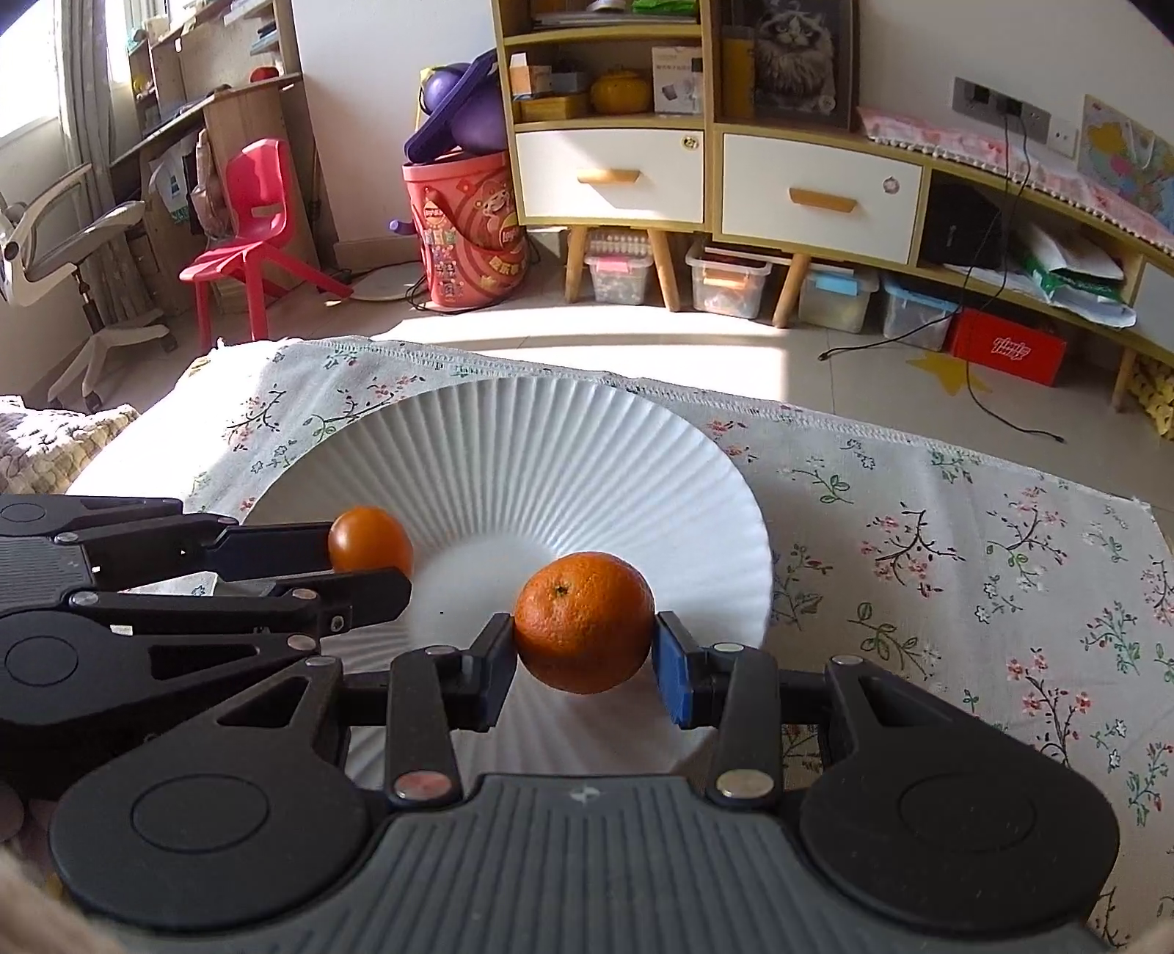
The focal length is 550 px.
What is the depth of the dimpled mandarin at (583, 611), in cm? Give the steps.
True size ≈ 3.5 cm
Edge pixels: (578, 553), (591, 694)
Size in pixels = √((591 − 578)² + (694 − 553)²) = 142 px
Distance = focal length × true size ÷ size in pixels = 550 × 3.5 ÷ 142 = 13.6 cm
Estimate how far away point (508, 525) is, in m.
0.233
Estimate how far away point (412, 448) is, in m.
0.245
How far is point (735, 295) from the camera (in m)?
1.004
